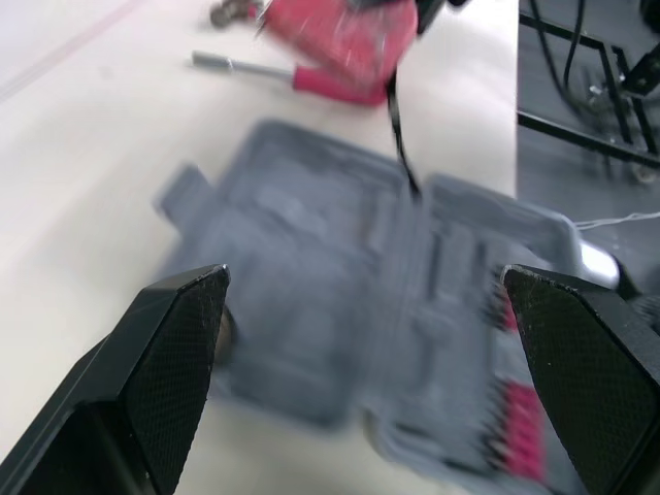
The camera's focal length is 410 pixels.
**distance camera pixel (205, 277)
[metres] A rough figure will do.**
0.09

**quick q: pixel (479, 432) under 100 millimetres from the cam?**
No.

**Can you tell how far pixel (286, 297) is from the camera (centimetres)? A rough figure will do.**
23

